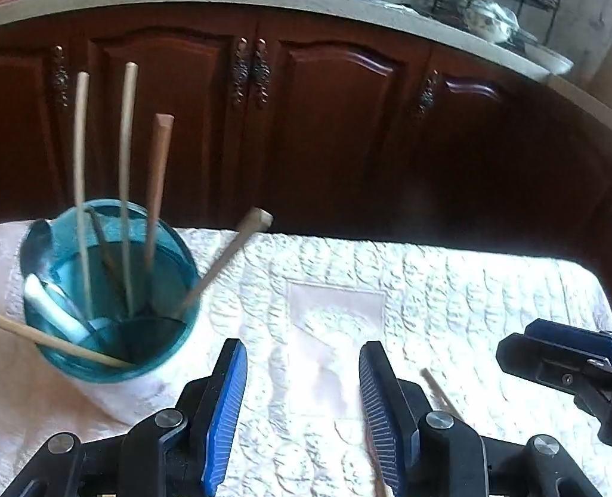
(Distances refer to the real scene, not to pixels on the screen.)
[request] How far is the point at x=370, y=447 located from the point at x=393, y=103? Roughly is fine. Use a full sentence.
[reply] The point at x=370, y=447 and the point at x=393, y=103 sit about 77 centimetres from each other.
[request] Tell me the distance from the viewpoint to the white quilted cloth located at x=454, y=292. Roughly is fine. Use a full sentence.
[reply] Looking through the camera, the white quilted cloth located at x=454, y=292 is about 39 centimetres away.
[request] I want to know how far the point at x=479, y=311 is from the camera. Roughly is fine. Use a full sentence.
[reply] The depth of the point at x=479, y=311 is 39 centimetres.
[request] I want to know how far the point at x=210, y=70 is from the camera. Roughly is fine. Use a full sentence.
[reply] The point at x=210, y=70 is at a depth of 69 centimetres.
[request] Between the white quilted cloth located at x=454, y=292 and the point at x=486, y=114, how far is it? Roughly is fine. Use a full sentence.
[reply] The white quilted cloth located at x=454, y=292 lies at a distance from the point at x=486, y=114 of about 72 centimetres.
[request] I want to know how far the point at x=393, y=103 is from the camera. Roughly is fine. Use a full sentence.
[reply] The depth of the point at x=393, y=103 is 82 centimetres.
[request] Please determine how far apart the point at x=479, y=311 and the point at x=63, y=216 are. Roughly is fine. Use a full sentence.
[reply] The 3D distance between the point at x=479, y=311 and the point at x=63, y=216 comes to 42 centimetres.
